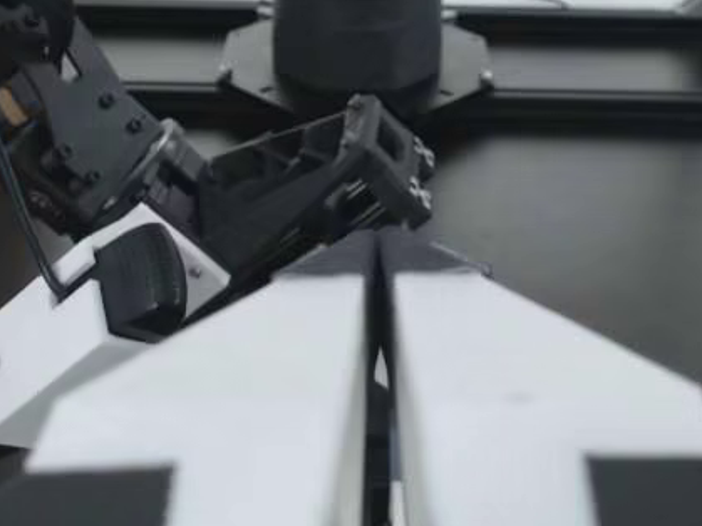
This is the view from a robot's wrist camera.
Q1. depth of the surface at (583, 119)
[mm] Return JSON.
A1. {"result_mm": 761}

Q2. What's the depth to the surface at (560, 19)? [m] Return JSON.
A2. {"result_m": 0.887}

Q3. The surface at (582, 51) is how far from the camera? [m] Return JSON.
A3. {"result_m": 0.861}

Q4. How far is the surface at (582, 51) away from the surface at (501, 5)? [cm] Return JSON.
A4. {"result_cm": 8.5}

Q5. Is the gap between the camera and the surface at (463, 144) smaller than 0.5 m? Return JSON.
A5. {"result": false}

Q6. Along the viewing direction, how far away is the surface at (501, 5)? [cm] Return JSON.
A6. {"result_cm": 89.8}

